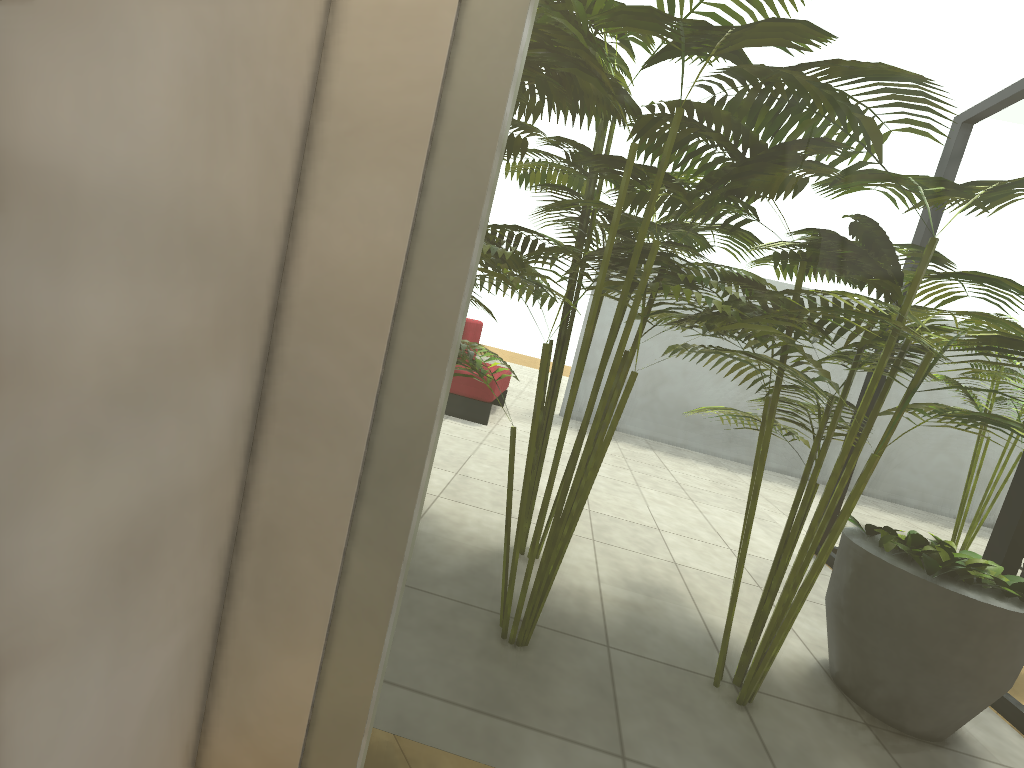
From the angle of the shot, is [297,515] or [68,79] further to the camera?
[297,515]

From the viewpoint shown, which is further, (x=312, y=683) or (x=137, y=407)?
(x=312, y=683)

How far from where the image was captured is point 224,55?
64.8 cm

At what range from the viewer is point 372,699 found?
0.98 m

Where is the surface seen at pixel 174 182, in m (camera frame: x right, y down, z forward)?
(-0.448, -0.267, 0.621)

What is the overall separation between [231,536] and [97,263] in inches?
23.80

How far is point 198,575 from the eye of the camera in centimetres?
87.5

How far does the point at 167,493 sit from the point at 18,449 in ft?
0.83

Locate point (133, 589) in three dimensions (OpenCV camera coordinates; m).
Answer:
(-0.589, 0.320, 0.729)

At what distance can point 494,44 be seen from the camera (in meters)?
0.82

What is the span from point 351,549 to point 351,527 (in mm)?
46

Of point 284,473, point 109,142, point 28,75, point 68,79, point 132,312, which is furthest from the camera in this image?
point 284,473

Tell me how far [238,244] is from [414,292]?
11.49 inches

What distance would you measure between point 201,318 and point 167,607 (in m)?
0.51

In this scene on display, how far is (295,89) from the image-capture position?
80.2cm

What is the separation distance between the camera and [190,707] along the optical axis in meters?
0.96

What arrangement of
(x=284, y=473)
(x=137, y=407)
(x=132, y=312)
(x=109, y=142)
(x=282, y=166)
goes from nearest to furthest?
1. (x=109, y=142)
2. (x=132, y=312)
3. (x=137, y=407)
4. (x=282, y=166)
5. (x=284, y=473)

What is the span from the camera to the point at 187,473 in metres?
0.78

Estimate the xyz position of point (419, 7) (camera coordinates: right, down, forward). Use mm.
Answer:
(-161, -656, 816)

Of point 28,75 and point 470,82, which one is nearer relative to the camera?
point 28,75

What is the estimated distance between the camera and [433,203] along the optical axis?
85.6 cm

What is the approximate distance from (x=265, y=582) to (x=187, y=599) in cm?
13.5

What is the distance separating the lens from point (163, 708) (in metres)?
0.87
